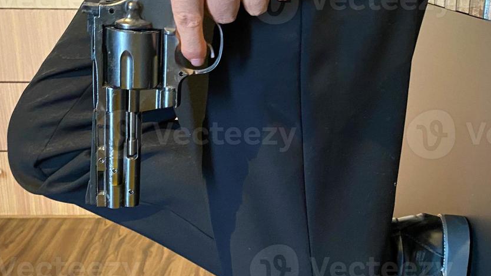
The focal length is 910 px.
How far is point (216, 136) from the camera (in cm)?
65.3
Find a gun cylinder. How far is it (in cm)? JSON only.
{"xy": [132, 58], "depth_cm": 65.5}
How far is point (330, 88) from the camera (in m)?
0.63
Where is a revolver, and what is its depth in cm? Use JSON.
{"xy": [133, 78], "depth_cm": 66.3}
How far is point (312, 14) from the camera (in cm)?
59.9
